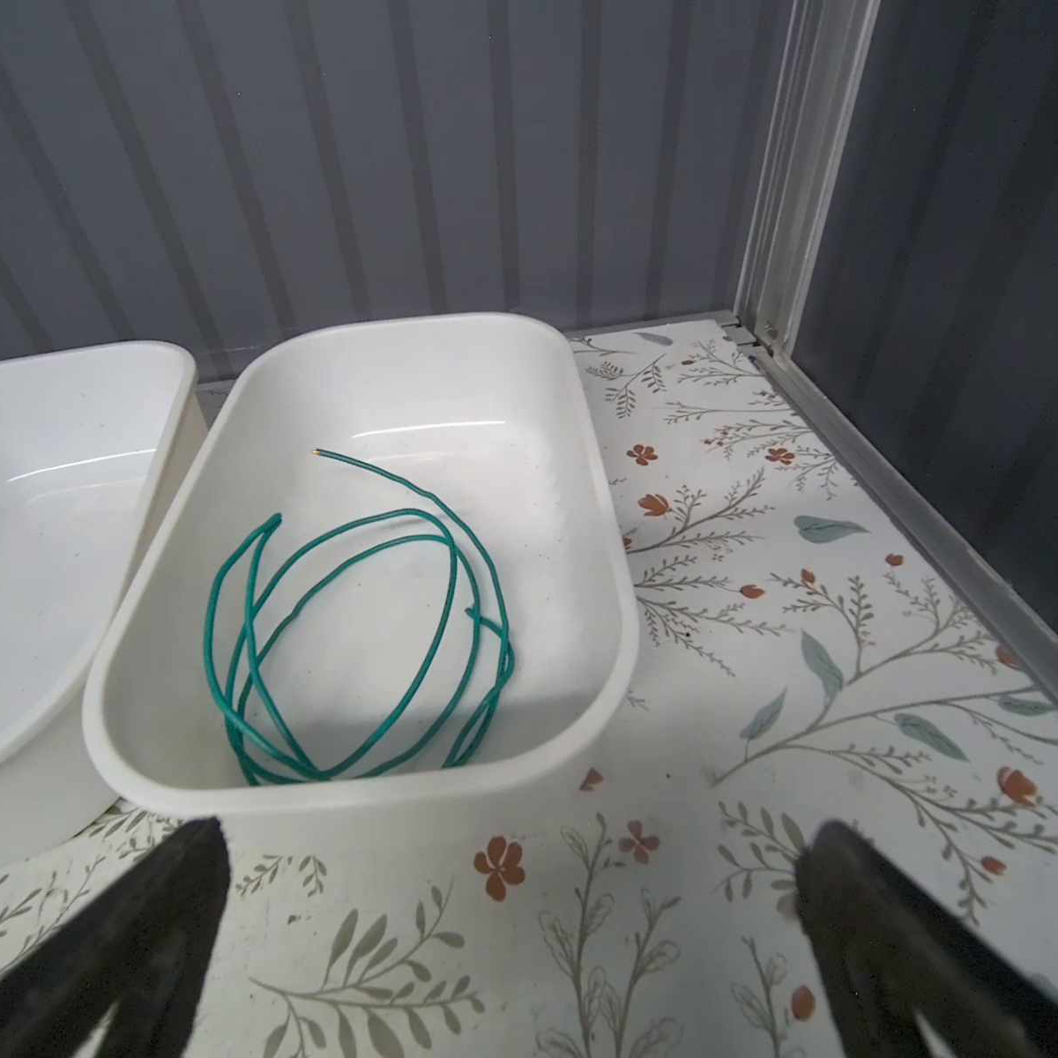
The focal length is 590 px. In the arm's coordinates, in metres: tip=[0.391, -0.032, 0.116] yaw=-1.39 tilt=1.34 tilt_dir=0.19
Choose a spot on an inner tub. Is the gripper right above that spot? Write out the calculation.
Inner tub: pixel (449, 398)
Spot straight below the gripper: (526, 1028)
Offset right in the picture ≈ -0.037 m
Offset up in the picture ≈ 0.262 m
Picture right, in the arm's axes = (cos(yaw), sin(yaw)) = (cos(-1.39), sin(-1.39)) = (0.180, -0.984)
Picture up, in the arm's axes = (-sin(yaw), cos(yaw)) = (0.984, 0.180)
Move = offset right × picture right + offset up × picture up = -0.037 × (0.180, -0.984) + 0.262 × (0.984, 0.180) = (0.251, 0.084) m
Goal = tip + move = (0.391, -0.032) + (0.251, 0.084) = (0.642, 0.052) m
Length of the move = √(0.251² + 0.084²) = 0.265 m
Lined up (within 0.02 m)? 0.265 ≥ 0.02, so no
